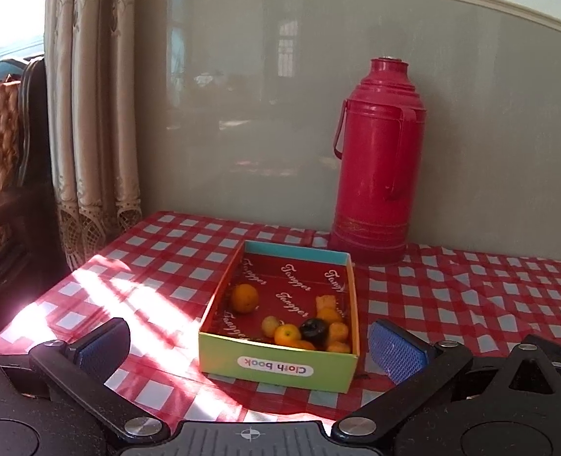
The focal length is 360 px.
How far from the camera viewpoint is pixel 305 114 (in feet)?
2.364

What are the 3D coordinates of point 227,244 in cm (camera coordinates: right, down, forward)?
(-9.8, 3.0, 67.2)

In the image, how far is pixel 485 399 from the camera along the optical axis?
0.064 m

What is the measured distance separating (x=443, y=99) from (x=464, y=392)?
70.1cm

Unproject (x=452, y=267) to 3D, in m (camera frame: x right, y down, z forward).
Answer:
(0.328, 0.074, 0.636)

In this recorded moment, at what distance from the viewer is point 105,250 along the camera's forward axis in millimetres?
604

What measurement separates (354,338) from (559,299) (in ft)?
1.611

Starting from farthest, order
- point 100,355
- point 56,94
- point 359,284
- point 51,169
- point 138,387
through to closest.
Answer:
point 51,169 > point 56,94 > point 359,284 > point 138,387 > point 100,355

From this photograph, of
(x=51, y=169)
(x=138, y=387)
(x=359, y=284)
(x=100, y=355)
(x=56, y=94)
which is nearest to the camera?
(x=100, y=355)

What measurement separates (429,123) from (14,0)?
134.9cm

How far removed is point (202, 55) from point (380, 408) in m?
0.787

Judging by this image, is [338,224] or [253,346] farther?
[338,224]

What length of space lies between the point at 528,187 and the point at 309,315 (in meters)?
0.578

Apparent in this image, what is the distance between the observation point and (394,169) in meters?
0.570

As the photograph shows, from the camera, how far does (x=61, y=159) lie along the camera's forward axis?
2.230ft

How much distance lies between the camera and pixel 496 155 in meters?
0.663

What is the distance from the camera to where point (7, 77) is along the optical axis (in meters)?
0.701

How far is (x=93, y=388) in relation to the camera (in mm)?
69

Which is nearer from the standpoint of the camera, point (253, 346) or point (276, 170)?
point (253, 346)

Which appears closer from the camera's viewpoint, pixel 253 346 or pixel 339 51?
pixel 253 346

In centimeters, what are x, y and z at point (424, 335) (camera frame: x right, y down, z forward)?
(19.8, 14.4, 45.5)

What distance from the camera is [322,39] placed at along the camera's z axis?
0.660 m

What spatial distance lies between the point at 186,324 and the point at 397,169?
0.393 meters
